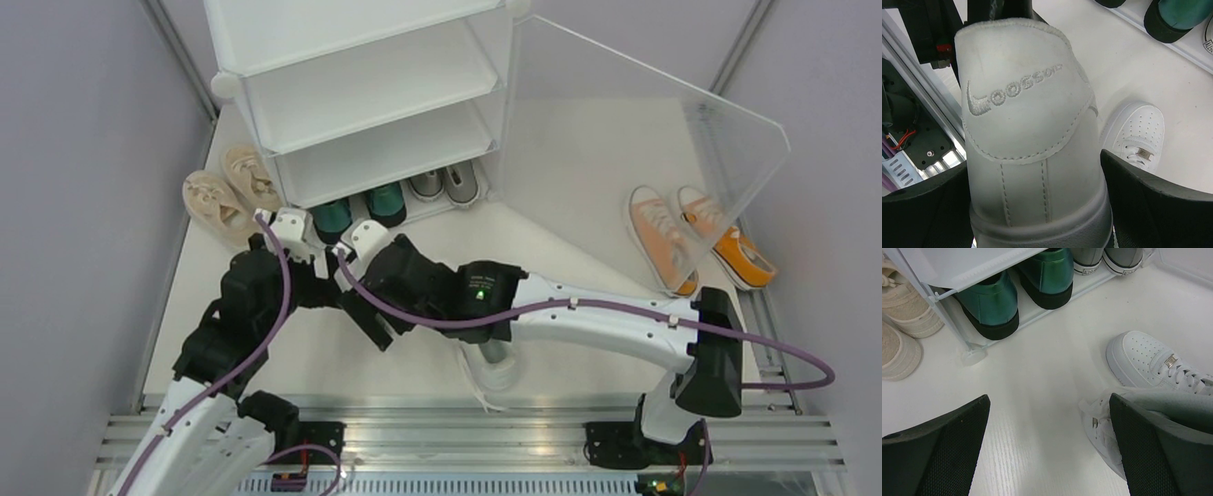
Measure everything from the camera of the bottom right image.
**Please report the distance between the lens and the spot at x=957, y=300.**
around 33.4 centimetres

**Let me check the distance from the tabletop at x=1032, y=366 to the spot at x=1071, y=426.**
around 11.8 centimetres

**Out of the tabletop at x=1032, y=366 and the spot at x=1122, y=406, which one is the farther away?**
the tabletop at x=1032, y=366

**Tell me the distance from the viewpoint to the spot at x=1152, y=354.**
around 30.5 centimetres

